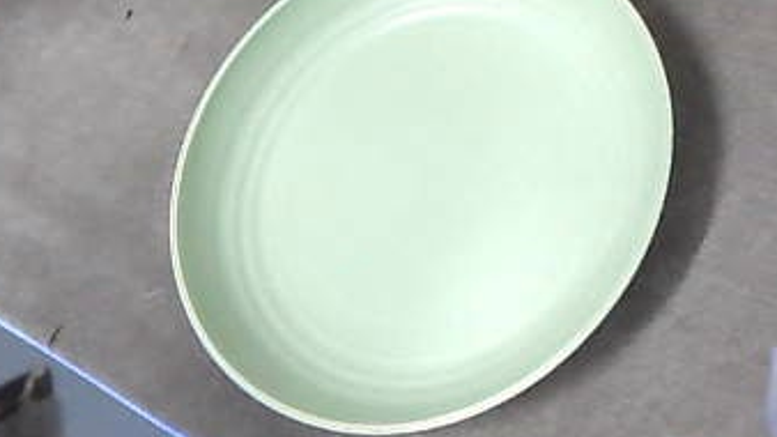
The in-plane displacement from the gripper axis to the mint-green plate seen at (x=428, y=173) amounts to 1 mm right and 61 mm down.
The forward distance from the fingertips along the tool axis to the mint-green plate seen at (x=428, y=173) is 254 mm.
